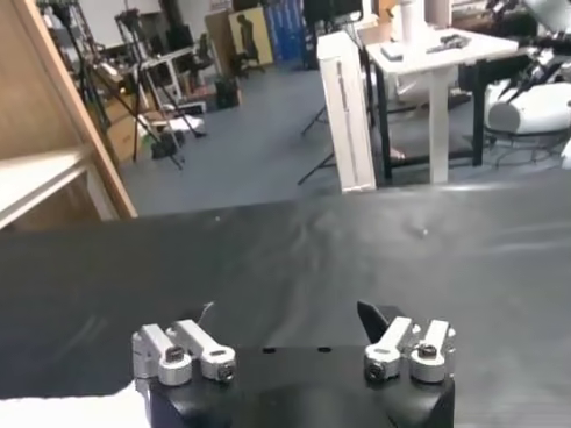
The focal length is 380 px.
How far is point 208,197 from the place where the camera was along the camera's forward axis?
272.2 centimetres

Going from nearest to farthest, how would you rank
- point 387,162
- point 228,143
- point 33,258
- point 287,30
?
point 33,258, point 387,162, point 228,143, point 287,30

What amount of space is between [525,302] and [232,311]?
26.2cm

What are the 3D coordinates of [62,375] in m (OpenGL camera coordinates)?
(-0.214, -0.154, -0.353)

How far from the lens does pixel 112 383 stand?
0.332 meters

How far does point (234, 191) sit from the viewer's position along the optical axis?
2.705 metres

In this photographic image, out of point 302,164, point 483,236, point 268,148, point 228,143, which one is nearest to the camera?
point 483,236

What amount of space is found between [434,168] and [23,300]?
1321 millimetres

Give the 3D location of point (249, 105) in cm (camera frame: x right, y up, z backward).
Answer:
(-47.3, 141.1, -497.7)

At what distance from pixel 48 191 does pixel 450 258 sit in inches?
42.67

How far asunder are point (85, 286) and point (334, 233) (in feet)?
1.063

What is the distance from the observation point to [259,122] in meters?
4.133

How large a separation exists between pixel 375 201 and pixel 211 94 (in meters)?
5.489

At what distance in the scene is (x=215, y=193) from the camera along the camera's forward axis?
9.046 feet

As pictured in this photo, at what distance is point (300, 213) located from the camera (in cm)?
52.7

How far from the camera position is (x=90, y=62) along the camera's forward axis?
299.1 cm

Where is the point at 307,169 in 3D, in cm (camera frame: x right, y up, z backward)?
(15.6, 32.2, -277.5)

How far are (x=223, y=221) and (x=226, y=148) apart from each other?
10.360 ft

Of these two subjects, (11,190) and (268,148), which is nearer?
(11,190)

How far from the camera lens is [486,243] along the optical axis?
0.394 meters

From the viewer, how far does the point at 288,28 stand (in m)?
6.687

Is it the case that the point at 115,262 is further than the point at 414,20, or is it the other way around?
the point at 414,20

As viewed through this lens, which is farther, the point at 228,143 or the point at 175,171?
the point at 228,143
